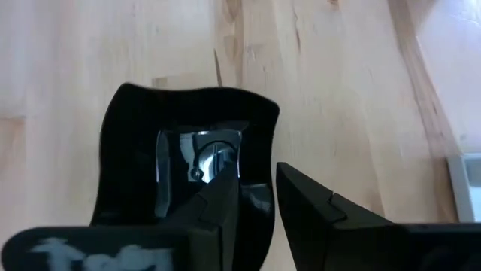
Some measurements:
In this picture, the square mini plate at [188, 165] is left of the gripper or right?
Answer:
left
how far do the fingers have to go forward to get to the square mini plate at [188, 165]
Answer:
2.1 cm
